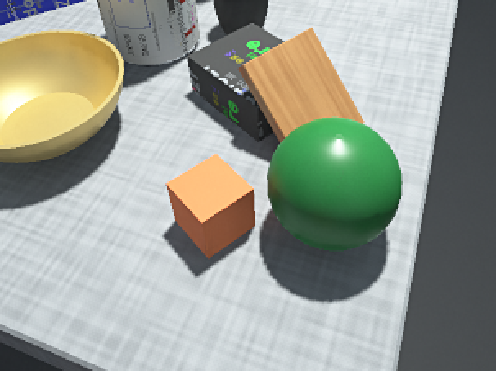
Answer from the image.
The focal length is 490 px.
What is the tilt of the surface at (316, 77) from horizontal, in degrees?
44
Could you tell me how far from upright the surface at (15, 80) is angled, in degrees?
42
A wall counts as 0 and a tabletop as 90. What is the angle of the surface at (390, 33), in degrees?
90
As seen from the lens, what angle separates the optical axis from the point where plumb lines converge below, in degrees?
39
